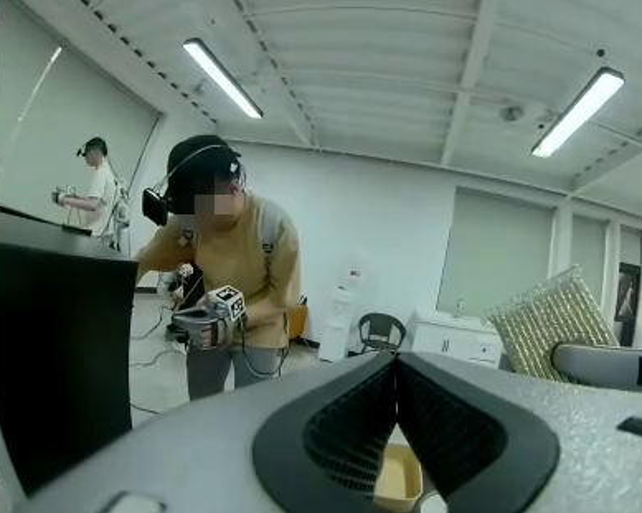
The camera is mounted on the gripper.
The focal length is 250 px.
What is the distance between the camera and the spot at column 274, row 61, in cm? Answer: 229.0 cm
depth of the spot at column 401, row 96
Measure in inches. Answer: 86.6 in
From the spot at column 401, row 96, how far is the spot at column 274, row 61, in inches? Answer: 56.2 in
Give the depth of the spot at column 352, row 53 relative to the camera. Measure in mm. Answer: 1848 mm
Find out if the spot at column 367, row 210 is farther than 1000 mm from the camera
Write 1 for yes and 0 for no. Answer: 1
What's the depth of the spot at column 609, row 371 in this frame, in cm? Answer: 8.8 cm
